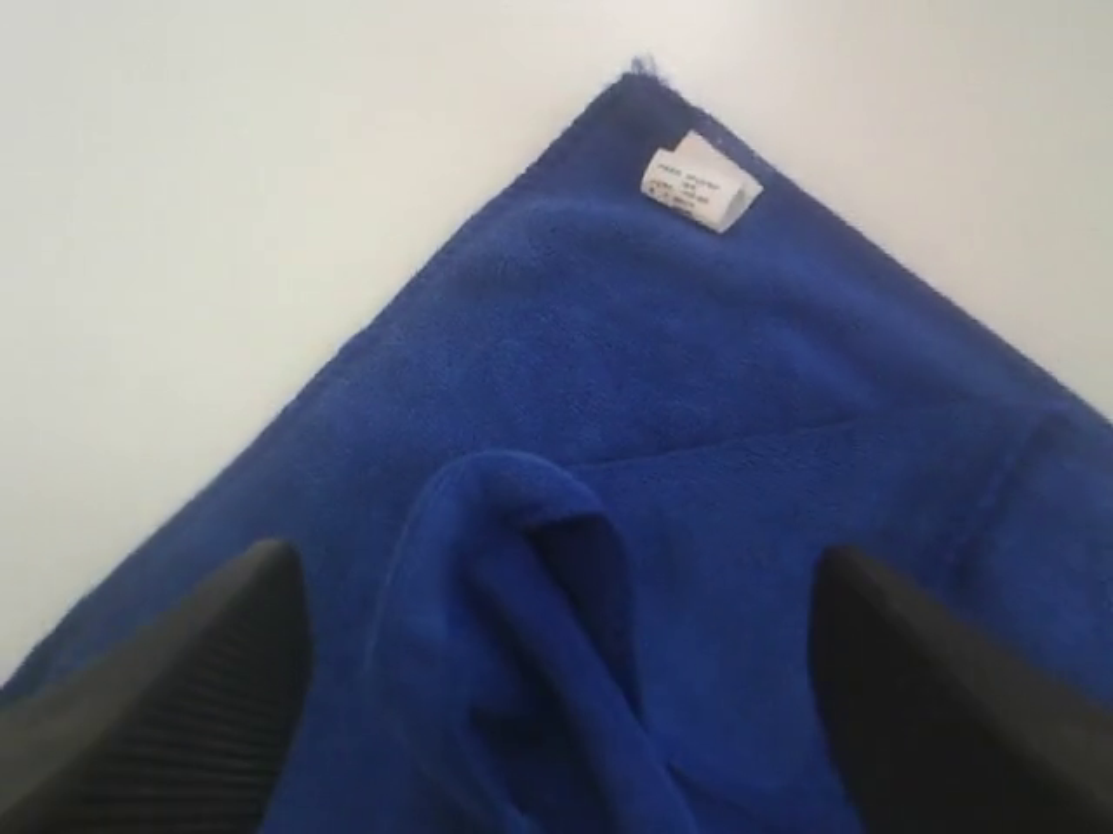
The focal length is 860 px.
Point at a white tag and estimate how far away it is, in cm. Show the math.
Pixel: (701, 181)
Edge pixels: (656, 151), (739, 214)
Size in the image = √((739 − 656)² + (214 − 151)²) = 104 px
Real size ≈ 3.0 cm
Distance = focal length × real size / size in the image = 860 × 3.0 / 104 = 24.8 cm
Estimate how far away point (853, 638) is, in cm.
9.5
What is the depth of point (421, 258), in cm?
24.2
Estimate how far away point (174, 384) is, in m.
0.244
